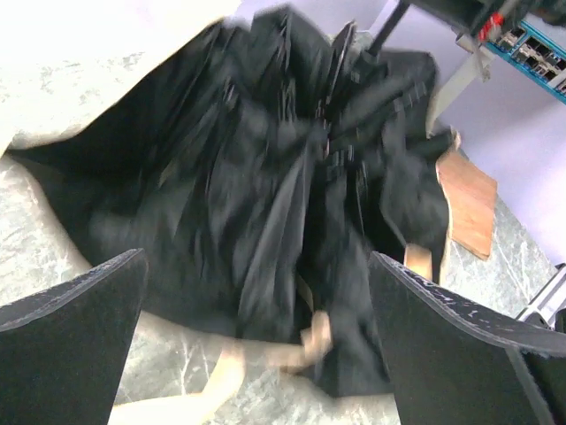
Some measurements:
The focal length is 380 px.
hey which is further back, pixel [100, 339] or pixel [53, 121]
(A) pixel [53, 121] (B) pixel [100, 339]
A
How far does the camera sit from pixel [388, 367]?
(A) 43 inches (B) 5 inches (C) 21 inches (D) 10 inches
B
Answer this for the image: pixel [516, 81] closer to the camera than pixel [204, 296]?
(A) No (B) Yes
A
